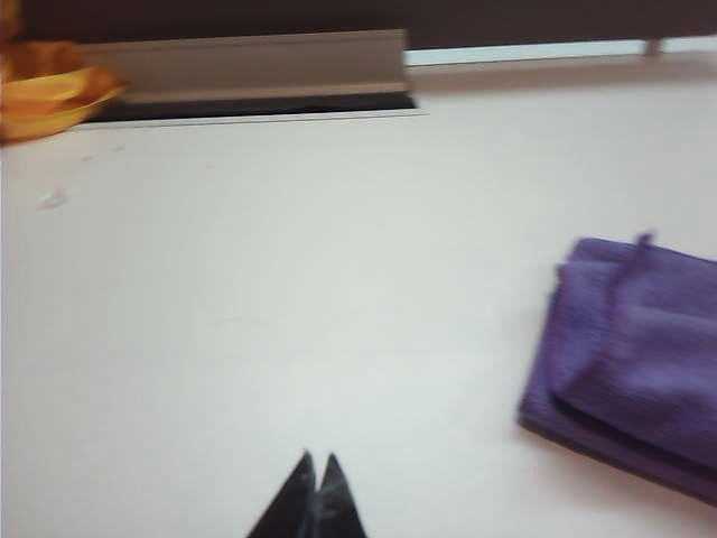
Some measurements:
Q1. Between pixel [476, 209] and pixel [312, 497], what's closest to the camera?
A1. pixel [312, 497]

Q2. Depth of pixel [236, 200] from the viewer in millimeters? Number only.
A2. 392

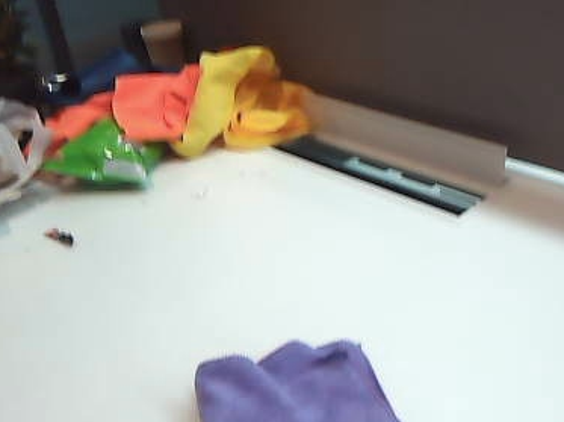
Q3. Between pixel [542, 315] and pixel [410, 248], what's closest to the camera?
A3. pixel [542, 315]

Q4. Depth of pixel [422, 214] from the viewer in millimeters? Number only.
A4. 821

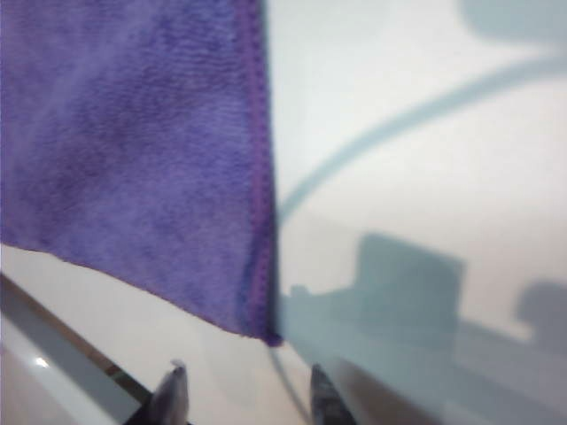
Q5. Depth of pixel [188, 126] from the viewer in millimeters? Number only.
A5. 120

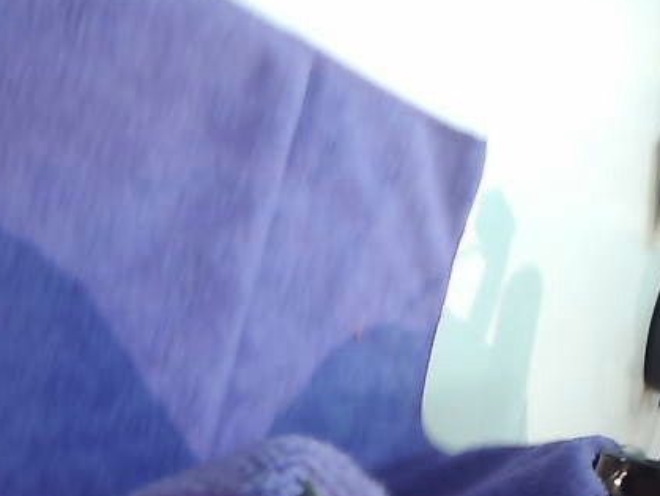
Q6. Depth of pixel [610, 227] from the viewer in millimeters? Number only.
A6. 588

